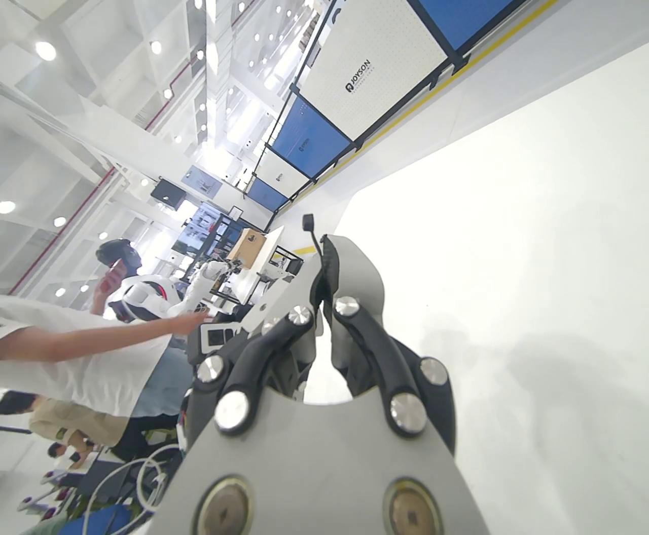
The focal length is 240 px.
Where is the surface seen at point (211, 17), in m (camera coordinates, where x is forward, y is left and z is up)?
(4.430, 2.329, 4.657)

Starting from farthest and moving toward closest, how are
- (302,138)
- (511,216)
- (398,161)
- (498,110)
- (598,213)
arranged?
(302,138), (398,161), (498,110), (511,216), (598,213)

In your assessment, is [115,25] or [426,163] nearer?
[426,163]

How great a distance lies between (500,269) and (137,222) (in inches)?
278.84

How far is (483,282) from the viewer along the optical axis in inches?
9.72

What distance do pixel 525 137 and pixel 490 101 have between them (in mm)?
1513

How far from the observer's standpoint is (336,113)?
9.096 ft

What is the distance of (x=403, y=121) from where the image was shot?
2240mm

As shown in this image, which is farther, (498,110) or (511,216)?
(498,110)

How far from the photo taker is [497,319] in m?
0.219

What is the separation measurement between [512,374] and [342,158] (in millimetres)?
3537

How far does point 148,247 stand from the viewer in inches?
203.83

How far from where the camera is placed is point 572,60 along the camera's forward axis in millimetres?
1049

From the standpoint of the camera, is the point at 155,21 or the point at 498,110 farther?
the point at 155,21

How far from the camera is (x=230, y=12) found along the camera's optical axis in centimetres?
456.7

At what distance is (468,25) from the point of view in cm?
165.9

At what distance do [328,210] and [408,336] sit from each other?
8.593ft

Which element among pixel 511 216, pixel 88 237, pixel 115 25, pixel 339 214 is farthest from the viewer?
pixel 88 237

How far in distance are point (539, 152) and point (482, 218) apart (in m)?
0.092

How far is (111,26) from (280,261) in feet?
16.817

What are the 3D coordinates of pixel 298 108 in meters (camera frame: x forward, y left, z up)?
(2.949, 0.399, 1.905)

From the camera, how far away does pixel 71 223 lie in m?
4.579

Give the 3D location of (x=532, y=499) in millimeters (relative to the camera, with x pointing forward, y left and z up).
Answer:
(149, -133, -162)
